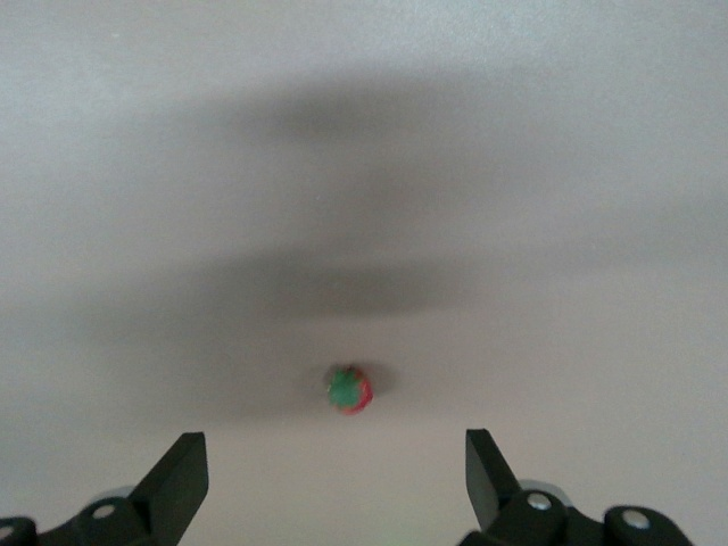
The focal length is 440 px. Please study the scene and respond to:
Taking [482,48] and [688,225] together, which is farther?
[688,225]

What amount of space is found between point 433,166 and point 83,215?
0.770ft

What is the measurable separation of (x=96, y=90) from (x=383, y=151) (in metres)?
0.173

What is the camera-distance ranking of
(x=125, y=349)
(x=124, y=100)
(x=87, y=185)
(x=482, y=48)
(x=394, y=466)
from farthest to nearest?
(x=394, y=466)
(x=125, y=349)
(x=87, y=185)
(x=124, y=100)
(x=482, y=48)

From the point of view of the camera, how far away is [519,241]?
0.904 ft

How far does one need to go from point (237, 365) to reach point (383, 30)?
25.4cm

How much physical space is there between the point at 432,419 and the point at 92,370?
279 millimetres

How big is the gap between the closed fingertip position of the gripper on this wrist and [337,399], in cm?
16.2

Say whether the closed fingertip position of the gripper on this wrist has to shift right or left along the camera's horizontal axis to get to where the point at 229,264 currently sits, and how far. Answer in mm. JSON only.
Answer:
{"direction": "left", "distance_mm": 84}

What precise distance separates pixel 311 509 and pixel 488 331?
9.89 inches

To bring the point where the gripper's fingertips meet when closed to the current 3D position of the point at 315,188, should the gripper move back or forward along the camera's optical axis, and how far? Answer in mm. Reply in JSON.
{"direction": "forward", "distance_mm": 108}

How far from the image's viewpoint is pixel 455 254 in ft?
0.931

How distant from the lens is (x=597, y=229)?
0.268 meters

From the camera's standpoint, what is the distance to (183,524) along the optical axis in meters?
0.129

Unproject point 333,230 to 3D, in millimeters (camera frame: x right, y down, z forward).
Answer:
(-21, -29, 284)

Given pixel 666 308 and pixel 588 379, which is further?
pixel 588 379

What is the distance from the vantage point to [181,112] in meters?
0.258

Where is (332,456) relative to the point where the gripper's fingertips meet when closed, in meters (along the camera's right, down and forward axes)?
(-0.019, 0.097, 0.215)

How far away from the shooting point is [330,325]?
318 millimetres

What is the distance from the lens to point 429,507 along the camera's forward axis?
1.303 feet

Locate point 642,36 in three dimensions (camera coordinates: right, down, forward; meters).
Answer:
(0.139, -0.120, 0.220)

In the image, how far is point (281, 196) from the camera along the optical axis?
27.6 centimetres

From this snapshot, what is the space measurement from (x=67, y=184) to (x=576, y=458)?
1.400ft

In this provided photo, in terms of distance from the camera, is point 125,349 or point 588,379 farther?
point 125,349

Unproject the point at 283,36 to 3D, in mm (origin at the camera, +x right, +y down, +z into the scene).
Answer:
(-45, -128, 235)

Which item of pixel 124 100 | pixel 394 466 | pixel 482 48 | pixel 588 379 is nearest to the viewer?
pixel 482 48

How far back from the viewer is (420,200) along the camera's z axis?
0.886 feet
